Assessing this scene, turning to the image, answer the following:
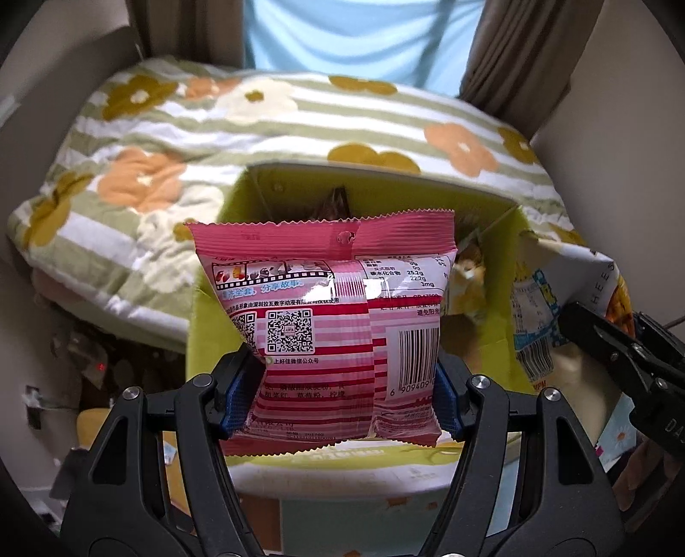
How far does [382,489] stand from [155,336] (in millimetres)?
574

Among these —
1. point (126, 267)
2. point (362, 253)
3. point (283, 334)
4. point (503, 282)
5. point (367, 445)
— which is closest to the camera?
point (283, 334)

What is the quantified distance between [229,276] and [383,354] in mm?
59

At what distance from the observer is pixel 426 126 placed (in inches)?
33.25

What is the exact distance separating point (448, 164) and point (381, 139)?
232mm

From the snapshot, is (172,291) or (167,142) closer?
(172,291)

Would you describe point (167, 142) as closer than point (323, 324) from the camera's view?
No

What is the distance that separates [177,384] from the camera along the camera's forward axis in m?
0.801

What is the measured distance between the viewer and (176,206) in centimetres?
55.1

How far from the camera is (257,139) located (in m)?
0.704

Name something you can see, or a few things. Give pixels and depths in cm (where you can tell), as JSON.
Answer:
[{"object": "cheese-stick bag", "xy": [557, 307]}, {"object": "pink striped snack bag", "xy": [330, 325], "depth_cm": 8.3}, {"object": "open lime-green cardboard box", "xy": [205, 339], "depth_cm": 15.8}]

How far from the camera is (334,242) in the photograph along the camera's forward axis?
0.100 metres

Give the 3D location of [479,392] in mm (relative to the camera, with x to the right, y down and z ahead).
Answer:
(44, 40, 68)

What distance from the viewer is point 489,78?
0.952 metres

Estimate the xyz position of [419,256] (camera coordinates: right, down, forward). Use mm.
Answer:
(31, -3, 101)

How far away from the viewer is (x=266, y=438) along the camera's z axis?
86mm

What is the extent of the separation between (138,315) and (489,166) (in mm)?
1157

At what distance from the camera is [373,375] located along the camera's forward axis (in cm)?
8.2
